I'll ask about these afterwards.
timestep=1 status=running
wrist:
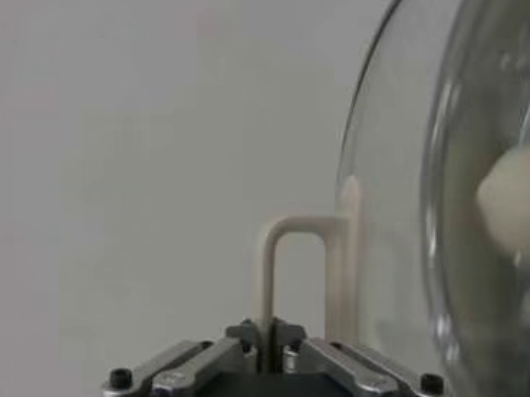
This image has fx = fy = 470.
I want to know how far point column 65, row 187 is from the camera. Around 0.505 meters.
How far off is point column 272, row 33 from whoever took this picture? Around 0.541 meters.
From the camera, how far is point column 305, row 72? Around 0.537 meters.
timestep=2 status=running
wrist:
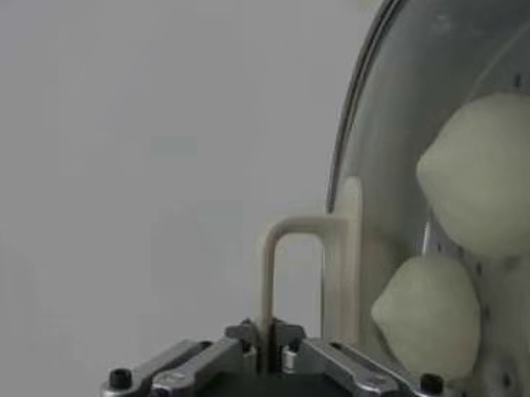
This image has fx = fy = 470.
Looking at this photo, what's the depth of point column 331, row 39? Around 0.538 meters.
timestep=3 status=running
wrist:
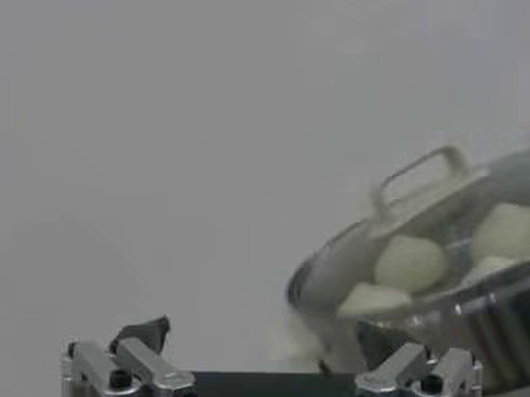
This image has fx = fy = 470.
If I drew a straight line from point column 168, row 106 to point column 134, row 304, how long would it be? Around 0.281 meters.
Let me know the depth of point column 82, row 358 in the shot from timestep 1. Around 0.480 meters.
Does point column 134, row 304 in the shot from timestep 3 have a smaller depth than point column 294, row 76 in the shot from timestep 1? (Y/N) N.
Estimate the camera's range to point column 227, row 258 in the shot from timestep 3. Around 0.672 meters.
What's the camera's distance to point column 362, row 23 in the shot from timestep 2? Around 0.545 meters.
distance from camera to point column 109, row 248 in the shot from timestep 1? Around 0.498 meters.
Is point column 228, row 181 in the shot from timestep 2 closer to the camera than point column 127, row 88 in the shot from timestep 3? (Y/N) Y.
